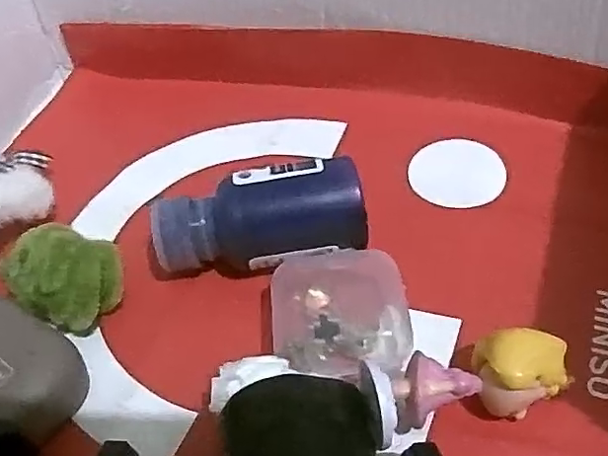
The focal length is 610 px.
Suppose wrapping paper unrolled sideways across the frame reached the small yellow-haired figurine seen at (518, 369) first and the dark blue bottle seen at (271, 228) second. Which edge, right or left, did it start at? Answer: right
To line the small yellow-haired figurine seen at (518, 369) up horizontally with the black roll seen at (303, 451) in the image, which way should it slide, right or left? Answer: left
